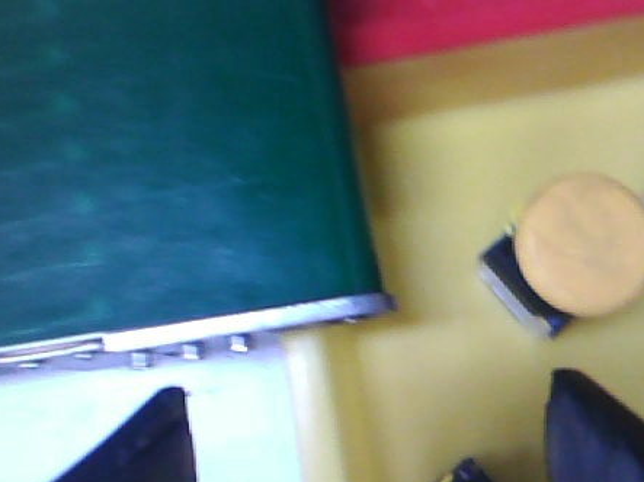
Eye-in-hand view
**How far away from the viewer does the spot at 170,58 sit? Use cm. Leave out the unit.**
21.3

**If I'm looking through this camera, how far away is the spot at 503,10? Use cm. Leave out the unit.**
24.3

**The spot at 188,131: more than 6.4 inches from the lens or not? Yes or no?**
yes

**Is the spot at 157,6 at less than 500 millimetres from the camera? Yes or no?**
yes

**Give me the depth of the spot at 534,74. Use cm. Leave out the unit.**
25.9

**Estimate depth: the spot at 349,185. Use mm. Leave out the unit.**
204

